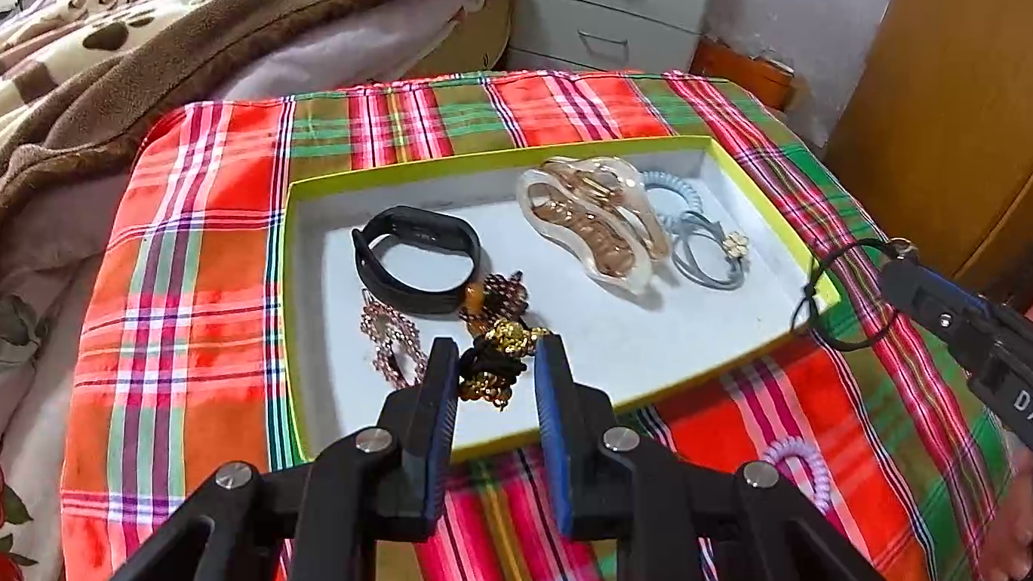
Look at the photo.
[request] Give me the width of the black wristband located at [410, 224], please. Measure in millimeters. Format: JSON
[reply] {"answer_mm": 64}
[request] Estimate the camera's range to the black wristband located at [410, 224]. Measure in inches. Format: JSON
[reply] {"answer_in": 9}
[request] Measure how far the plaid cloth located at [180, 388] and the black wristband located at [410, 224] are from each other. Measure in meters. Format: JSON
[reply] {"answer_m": 0.14}
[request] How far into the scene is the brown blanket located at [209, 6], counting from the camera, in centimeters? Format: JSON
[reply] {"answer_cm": 40}
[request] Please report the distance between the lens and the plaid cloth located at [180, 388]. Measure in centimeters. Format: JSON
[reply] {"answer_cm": 17}
